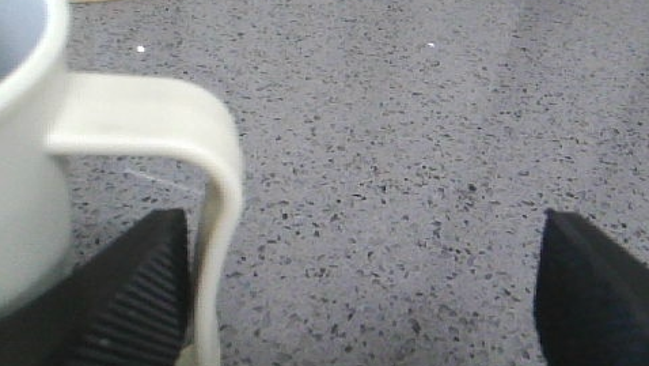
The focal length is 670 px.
Prompt: From the wrist camera's point of view, how high or low is the cup relative to the gripper's aim (millimetres)? A rough figure will do. Answer in a sentence.
Response: Relative to where the jaws point in the wrist view, the cup is 41 mm up.

Prompt: Work out how far left or right the cup is from the claw. (in millimetres) A rough figure will do. Answer in a sentence.
Response: The lateral shift required before the jaws line up with the cup is 45 mm to the left.

